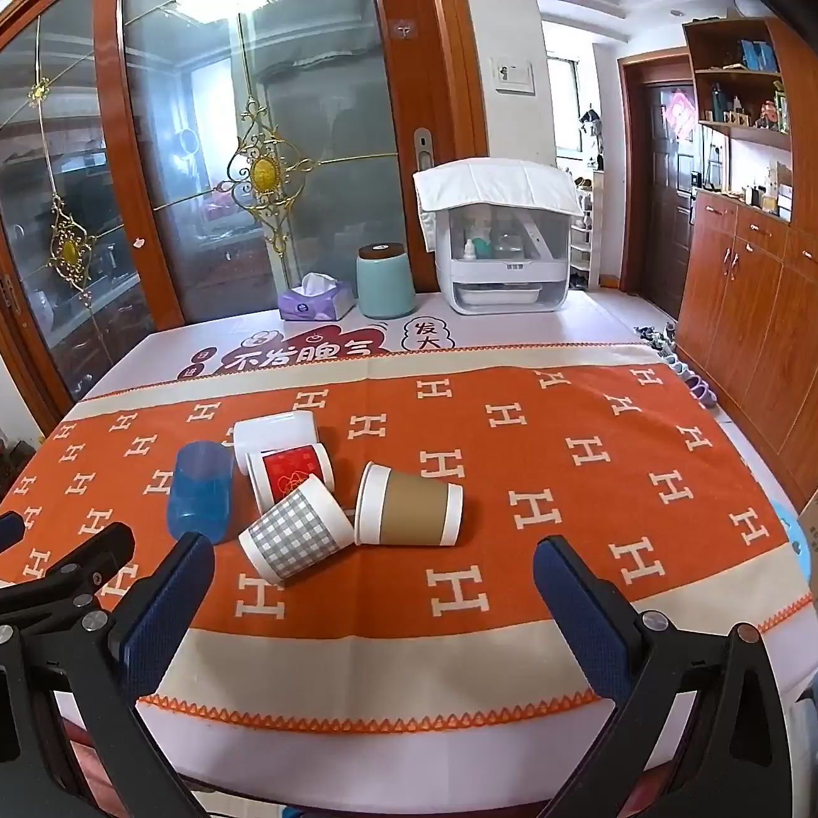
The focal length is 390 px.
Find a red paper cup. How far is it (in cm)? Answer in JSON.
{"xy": [277, 472], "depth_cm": 35.9}
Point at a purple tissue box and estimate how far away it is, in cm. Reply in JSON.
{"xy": [330, 305], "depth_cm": 75.8}
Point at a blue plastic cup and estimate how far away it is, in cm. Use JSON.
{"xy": [204, 467], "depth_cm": 38.1}
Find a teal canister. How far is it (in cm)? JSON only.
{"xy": [386, 288], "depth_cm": 71.0}
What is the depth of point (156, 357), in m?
0.789
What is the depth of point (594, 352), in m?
0.570
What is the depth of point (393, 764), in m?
0.196
